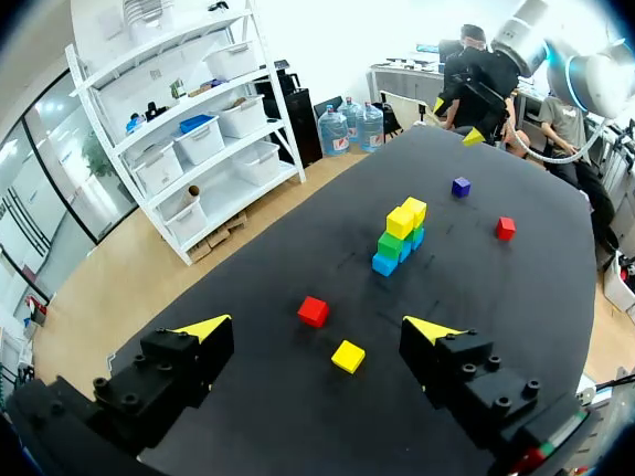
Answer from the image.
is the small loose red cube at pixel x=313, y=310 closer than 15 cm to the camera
nope
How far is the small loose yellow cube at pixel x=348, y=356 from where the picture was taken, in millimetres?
255 mm
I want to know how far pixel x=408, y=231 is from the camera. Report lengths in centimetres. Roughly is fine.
32 cm
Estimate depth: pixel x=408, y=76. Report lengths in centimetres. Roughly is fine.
227 cm
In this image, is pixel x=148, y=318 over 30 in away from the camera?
yep
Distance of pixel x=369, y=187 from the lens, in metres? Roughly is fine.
0.51 m
